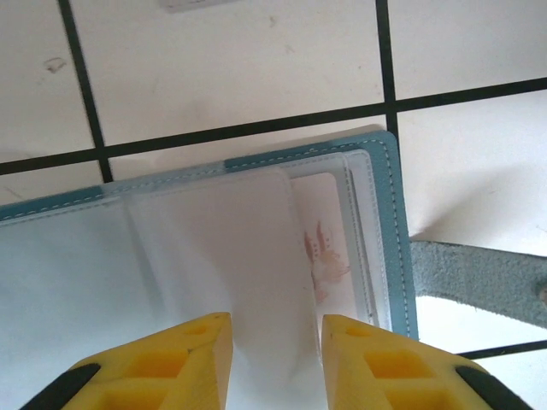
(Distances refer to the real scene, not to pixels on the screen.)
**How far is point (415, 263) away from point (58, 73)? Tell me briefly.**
From point (415, 263) to point (58, 73) it is 14.0 cm.

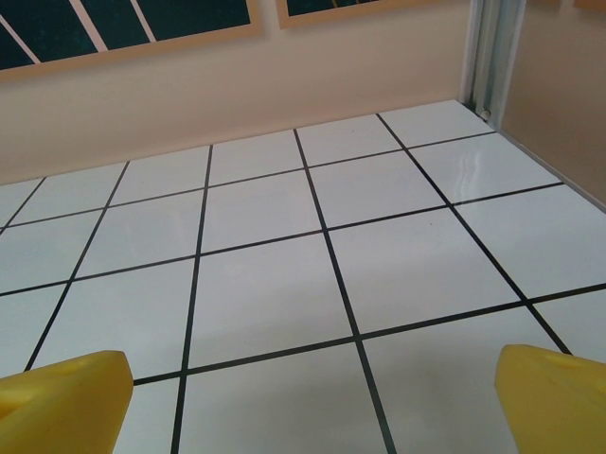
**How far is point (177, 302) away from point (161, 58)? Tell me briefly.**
From point (177, 302) to point (161, 58) it is 29.7 cm.

